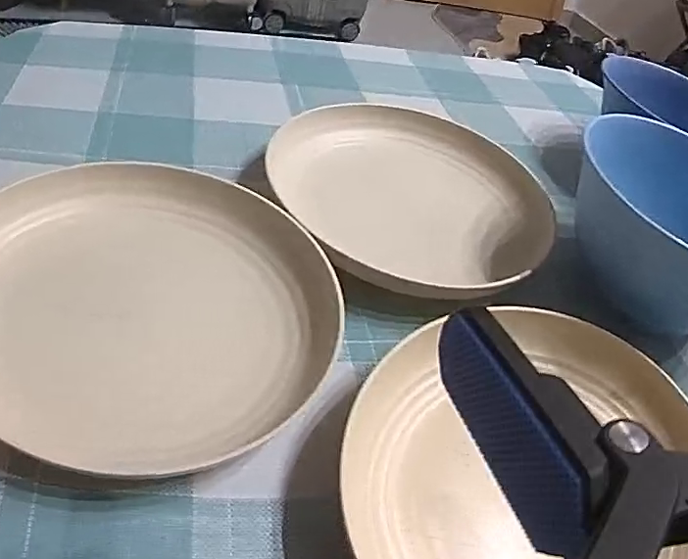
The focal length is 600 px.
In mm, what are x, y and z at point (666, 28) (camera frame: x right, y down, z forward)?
(1515, -963, 2254)

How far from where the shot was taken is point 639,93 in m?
0.596

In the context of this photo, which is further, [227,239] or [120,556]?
[227,239]

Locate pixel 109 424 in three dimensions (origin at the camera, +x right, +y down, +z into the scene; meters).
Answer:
(-0.106, 0.074, 0.268)

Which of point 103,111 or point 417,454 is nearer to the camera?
point 417,454

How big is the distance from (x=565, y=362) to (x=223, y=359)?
0.204m

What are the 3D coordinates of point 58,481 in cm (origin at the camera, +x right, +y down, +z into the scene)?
(-12.1, 9.9, 24.3)

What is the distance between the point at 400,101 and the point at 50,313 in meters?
0.422

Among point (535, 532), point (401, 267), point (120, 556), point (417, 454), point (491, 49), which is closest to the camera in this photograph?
point (535, 532)

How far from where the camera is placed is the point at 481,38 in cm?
244.1

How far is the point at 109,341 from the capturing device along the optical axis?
305 millimetres

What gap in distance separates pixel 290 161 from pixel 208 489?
267 mm

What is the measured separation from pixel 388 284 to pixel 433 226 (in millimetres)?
100

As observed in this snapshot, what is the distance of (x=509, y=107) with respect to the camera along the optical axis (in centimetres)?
65.4

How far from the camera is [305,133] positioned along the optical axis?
0.473m

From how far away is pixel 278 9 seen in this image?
6.230 feet

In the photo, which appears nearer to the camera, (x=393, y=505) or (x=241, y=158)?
(x=393, y=505)

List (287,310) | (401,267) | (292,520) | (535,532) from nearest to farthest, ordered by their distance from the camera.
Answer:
(535,532) < (292,520) < (287,310) < (401,267)

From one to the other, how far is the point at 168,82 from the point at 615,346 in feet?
1.472

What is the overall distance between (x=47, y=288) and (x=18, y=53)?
34.5 cm

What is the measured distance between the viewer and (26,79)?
0.481 metres

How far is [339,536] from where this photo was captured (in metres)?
0.264

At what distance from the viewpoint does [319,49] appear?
2.188 feet
